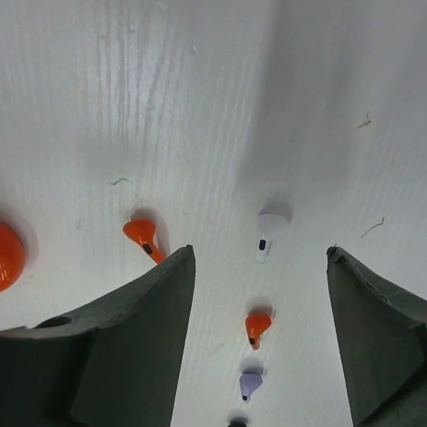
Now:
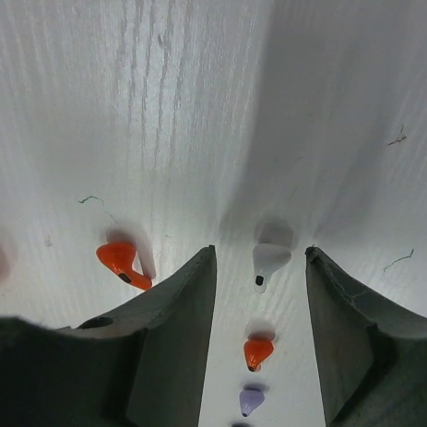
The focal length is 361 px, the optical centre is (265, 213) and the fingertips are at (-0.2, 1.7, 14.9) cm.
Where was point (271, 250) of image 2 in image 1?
[270, 220]
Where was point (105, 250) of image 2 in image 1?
[131, 226]
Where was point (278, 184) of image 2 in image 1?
[277, 162]
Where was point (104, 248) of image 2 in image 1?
[130, 225]
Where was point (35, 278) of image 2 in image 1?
[61, 260]
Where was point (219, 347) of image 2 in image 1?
[222, 326]
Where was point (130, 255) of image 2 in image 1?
[152, 230]
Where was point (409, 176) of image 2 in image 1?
[375, 153]
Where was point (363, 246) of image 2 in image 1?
[344, 216]
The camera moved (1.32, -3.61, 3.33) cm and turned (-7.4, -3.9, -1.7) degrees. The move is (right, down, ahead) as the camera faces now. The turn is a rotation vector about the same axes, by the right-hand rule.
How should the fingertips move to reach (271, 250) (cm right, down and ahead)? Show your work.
Match in image 1: (270, 220)
Lens distortion: small
Corrected for the turn = (270, 220) rotated by (7.4, 3.9, 1.7) degrees = (295, 174)
Disparity in y = 174 - 250 = -76 px
Pixels from centre = 174 - 213 = -39 px
Depth = (focal length · move down - pixels from centre · move ahead) / disparity = (361 · (-3.61) - (-39) · 3.33) / (-76) = (-1303.21 - (-129.87)) / (-76) = -1173.34 / (-76) = 15.4 cm
Right of the camera = (x - centre x) · depth / focal length = (271 - 265) · 15.4 / 361 = 0.3 cm
Down from the camera = (y - centre y) · depth / focal length = (250 - 213) · 15.4 / 361 = 1.6 cm
Offset = (right, down, depth) - fingertips = (0.3, 1.6, 15.4) - (-0.2, 1.7, 14.9) = (0.5, -0.1, 0.5) cm
Would the fingertips close on that exact spot? yes
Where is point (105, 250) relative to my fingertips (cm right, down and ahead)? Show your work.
Match in image 1: (131, 226)
Lens distortion: small
Corrected for the turn = (131, 226) rotated by (7.4, 3.9, 1.7) degrees = (158, 176)
Disparity in y = 176 - 250 = -74 px
Pixels from centre = 176 - 213 = -37 px
Depth = (focal length · move down - pixels from centre · move ahead) / disparity = (361 · (-3.61) - (-37) · 3.33) / (-74) = (-1303.21 - (-123.21)) / (-74) = -1180 / (-74) = 15.9 cm
Right of the camera = (x - centre x) · depth / focal length = (105 - 265) · 15.9 / 361 = -7.0 cm
Down from the camera = (y - centre y) · depth / focal length = (250 - 213) · 15.9 / 361 = 1.6 cm
Offset = (right, down, depth) - fingertips = (-7.0, 1.6, 15.9) - (-0.2, 1.7, 14.9) = (-6.8, -0.1, 1.0) cm
Would the fingertips close on that exact spot? no
